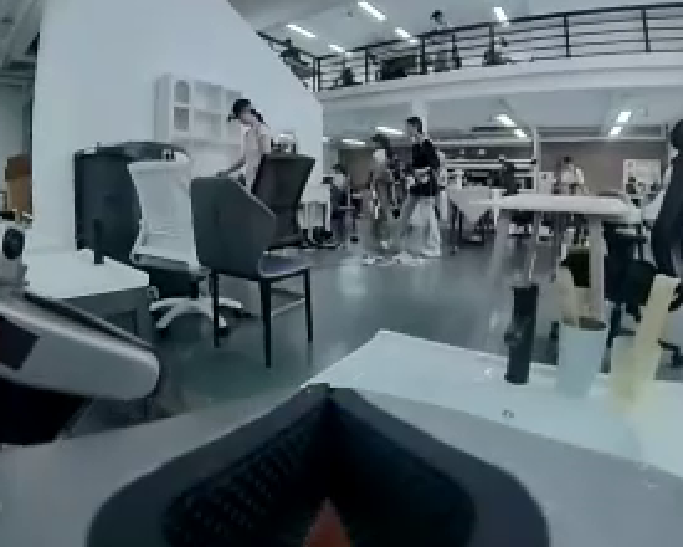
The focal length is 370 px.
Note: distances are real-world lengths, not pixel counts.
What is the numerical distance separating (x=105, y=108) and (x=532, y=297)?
3.417m

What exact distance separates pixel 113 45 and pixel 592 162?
291.17 inches

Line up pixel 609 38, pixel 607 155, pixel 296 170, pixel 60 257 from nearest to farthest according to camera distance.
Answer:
1. pixel 60 257
2. pixel 296 170
3. pixel 609 38
4. pixel 607 155

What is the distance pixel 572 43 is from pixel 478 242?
11.486 feet

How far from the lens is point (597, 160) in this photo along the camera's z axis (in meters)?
5.900

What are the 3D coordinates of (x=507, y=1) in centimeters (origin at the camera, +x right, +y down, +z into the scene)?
(285.0, -443.0, 501.0)

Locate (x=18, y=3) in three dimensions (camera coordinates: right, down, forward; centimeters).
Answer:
(-307.7, -242.1, 230.1)

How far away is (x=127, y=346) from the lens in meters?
0.174

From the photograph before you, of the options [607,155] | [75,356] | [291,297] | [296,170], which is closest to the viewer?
[75,356]

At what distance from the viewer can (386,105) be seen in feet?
20.451

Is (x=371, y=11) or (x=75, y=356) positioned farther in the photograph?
(x=371, y=11)

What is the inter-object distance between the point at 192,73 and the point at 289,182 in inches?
89.74

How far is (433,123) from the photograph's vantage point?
644.8 centimetres

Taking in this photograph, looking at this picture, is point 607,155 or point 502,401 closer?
point 502,401

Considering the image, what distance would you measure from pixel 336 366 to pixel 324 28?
7952 mm

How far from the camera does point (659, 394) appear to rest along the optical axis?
514 mm

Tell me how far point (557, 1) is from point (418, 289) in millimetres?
5375

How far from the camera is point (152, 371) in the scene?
17.7 centimetres

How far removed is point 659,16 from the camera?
372.4 centimetres

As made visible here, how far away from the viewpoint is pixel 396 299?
2.619m

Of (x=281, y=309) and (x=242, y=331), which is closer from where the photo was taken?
(x=242, y=331)

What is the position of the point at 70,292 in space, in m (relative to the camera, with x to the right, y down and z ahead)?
(-0.831, 0.081, 1.023)

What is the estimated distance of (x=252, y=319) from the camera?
213.5 centimetres
